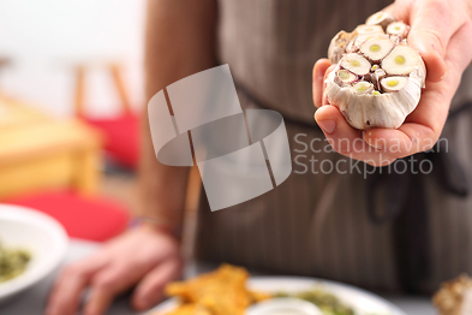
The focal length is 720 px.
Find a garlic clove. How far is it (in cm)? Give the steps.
Position in the image: (402, 60)
Endpoints: (382, 64), (420, 58)
Span in pixels = sqrt((420 - 382)^2 + (64 - 58)^2) = 38 px
Real span: about 2.3 cm
Depth = focal length * real span / span in pixels = 720 * 2.3 / 38 = 43.6 cm
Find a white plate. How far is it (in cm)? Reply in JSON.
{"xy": [304, 284], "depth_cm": 76.5}
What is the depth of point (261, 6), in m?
0.68
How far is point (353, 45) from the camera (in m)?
0.43
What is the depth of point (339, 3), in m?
0.62
